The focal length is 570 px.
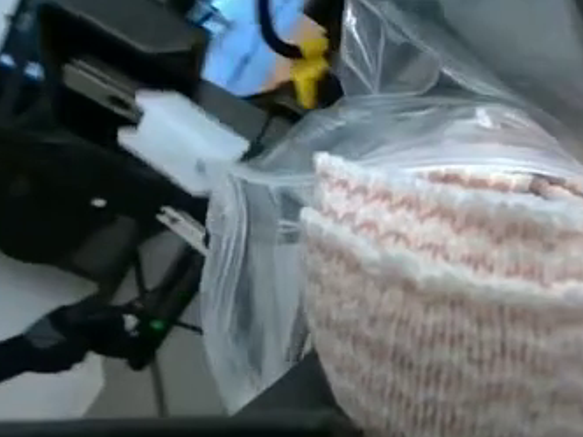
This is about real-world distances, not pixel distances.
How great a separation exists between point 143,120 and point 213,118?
0.017m

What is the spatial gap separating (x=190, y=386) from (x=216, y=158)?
2.247 meters

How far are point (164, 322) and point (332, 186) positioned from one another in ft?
2.724

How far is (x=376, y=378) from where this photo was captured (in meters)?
0.064

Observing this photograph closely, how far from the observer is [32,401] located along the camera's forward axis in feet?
9.267

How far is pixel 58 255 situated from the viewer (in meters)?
1.522

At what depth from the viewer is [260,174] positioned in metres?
0.130

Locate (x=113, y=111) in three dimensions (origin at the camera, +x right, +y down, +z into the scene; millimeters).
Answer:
(-47, -29, 163)

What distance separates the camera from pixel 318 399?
6.4cm

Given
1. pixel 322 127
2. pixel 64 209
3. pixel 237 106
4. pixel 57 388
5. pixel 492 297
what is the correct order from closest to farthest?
pixel 492 297
pixel 322 127
pixel 237 106
pixel 64 209
pixel 57 388

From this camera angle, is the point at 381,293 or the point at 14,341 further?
the point at 14,341

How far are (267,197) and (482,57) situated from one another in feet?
0.180

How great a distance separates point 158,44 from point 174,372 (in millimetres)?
2405

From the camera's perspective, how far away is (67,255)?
153.7 cm

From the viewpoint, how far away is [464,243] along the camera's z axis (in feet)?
0.191

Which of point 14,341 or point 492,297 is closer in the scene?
point 492,297

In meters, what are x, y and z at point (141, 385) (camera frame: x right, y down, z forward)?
(-0.627, 0.716, 2.613)

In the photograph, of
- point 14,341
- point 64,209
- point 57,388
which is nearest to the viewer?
point 14,341

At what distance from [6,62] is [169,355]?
4.872ft

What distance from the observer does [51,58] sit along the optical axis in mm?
147

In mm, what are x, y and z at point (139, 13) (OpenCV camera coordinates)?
(-33, -46, 134)

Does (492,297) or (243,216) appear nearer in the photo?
(492,297)

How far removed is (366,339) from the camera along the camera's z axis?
0.210 ft
